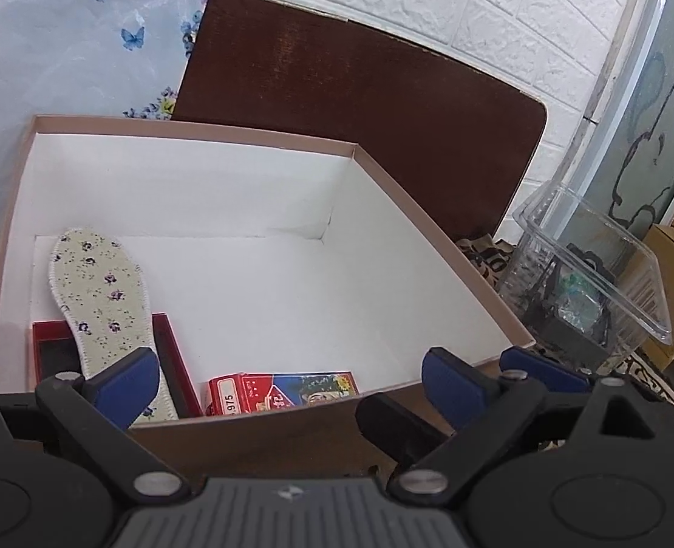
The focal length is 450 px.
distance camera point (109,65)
about 27.5 cm
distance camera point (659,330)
about 37.0 cm
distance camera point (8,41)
about 22.2 cm
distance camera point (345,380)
about 32.2 cm
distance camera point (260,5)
about 30.3 cm
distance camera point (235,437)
about 16.5 cm
